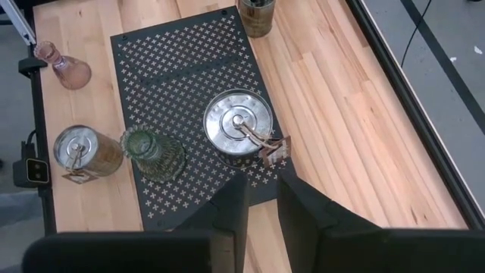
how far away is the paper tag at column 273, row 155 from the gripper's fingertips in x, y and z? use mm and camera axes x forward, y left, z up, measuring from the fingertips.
(165, -27, -1)
